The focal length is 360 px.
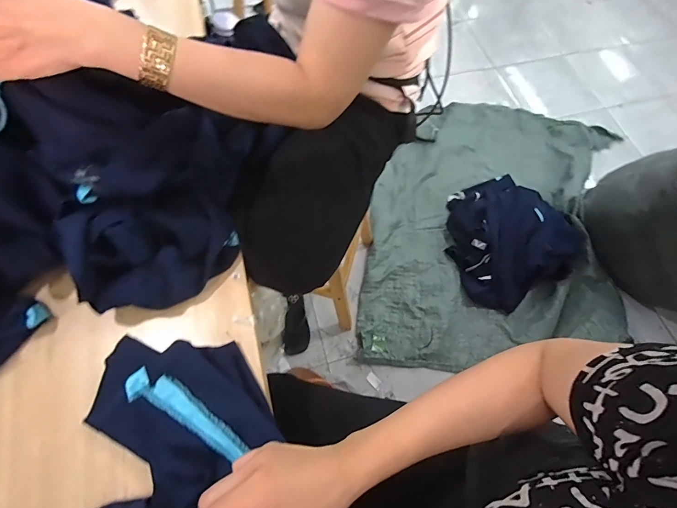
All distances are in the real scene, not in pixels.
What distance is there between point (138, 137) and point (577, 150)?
1688 mm

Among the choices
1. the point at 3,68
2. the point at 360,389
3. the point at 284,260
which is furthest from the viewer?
the point at 360,389

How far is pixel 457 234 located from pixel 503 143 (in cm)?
51.4

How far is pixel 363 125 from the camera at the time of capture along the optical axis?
0.55 m

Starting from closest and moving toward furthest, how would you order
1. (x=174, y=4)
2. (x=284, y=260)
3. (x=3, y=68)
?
(x=3, y=68) < (x=284, y=260) < (x=174, y=4)

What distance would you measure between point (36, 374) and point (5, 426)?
5.8 cm

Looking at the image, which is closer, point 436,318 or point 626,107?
point 436,318

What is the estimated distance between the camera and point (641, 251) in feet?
3.47

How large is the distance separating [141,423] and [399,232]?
1126 millimetres

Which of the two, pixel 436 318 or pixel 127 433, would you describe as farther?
pixel 436 318

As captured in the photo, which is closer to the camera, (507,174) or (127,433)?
(127,433)

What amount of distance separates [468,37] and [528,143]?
0.74 m

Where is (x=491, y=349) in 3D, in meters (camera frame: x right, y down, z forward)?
(0.527, 0.328, 1.219)

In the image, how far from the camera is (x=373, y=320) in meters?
1.27

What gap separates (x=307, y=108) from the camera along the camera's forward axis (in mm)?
399

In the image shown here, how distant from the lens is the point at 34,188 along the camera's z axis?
471 millimetres

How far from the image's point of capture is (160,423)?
15.99 inches

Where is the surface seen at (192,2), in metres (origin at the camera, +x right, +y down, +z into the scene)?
(-0.304, -0.524, 0.773)

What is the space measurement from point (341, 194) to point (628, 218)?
3.431 ft

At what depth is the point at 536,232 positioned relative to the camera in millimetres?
1299

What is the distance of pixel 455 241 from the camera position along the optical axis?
1.37 m

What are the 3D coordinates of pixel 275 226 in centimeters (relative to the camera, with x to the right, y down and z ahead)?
(-8.7, -3.9, 51.3)

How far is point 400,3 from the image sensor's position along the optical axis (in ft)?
1.15
